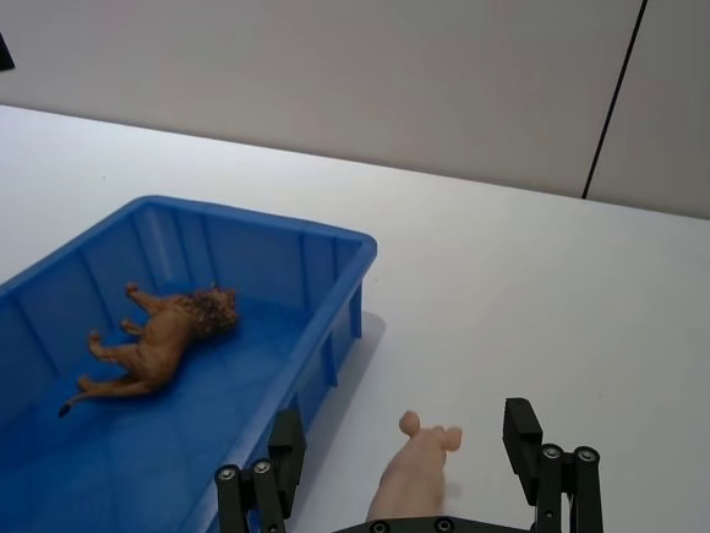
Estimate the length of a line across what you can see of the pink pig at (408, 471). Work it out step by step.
True size ≈ 2.7 cm
Edges: (387, 464), (445, 484)
Size in pixels = √((445 − 387)² + (484 − 464)²) = 61 px
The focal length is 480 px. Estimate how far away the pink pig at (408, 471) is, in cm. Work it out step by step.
Depth = focal length × true size ÷ size in pixels = 480 × 2.7 ÷ 61 = 21.2 cm
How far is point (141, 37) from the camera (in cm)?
56.3
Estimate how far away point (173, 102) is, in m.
0.606
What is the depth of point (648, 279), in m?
0.407
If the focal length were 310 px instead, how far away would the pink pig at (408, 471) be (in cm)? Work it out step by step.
Depth = focal length × true size ÷ size in pixels = 310 × 2.7 ÷ 61 = 13.7 cm
